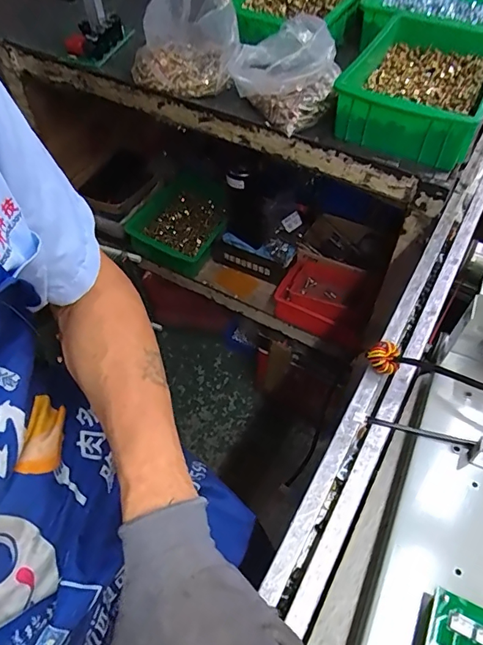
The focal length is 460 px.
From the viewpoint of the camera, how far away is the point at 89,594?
0.362m

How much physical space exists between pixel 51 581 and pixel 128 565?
0.448ft

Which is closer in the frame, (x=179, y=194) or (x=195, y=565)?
(x=195, y=565)

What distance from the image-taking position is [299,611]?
0.326 m

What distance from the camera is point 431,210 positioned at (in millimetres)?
568

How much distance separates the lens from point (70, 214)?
381 millimetres

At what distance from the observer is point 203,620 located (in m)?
0.279

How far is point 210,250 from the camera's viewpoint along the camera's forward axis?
1.007 metres

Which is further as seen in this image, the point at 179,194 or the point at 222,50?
the point at 179,194

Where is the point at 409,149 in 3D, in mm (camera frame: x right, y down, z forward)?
(211, -217, 579)

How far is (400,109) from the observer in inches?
20.93

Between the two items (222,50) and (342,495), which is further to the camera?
(222,50)

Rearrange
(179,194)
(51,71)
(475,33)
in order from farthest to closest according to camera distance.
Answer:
1. (179,194)
2. (51,71)
3. (475,33)

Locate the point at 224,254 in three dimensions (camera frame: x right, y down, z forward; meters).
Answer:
(-0.037, -0.147, 1.005)

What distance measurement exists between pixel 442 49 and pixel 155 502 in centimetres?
69.5

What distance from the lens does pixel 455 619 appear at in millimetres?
279

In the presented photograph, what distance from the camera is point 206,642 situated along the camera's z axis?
0.269 metres

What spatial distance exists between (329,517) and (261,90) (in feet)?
1.758

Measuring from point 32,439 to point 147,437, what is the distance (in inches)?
4.79

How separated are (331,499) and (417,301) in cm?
23.0

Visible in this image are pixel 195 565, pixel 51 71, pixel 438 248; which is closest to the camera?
pixel 195 565

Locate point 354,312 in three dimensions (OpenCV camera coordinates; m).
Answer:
(0.211, -0.019, 0.857)

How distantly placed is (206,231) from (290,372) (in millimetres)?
375
